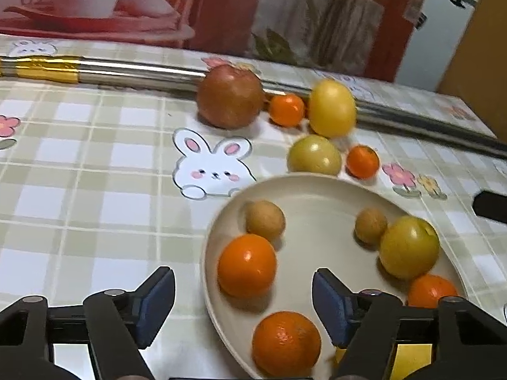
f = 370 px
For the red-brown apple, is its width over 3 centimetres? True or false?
True
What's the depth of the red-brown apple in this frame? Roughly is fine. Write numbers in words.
Thirty-two centimetres
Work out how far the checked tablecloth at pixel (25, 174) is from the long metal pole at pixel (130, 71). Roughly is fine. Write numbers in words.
Sixteen centimetres
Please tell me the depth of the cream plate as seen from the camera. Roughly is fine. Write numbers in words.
Twenty-eight centimetres
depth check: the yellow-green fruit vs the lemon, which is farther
The lemon
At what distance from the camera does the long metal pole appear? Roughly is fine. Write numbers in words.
Thirty-five centimetres
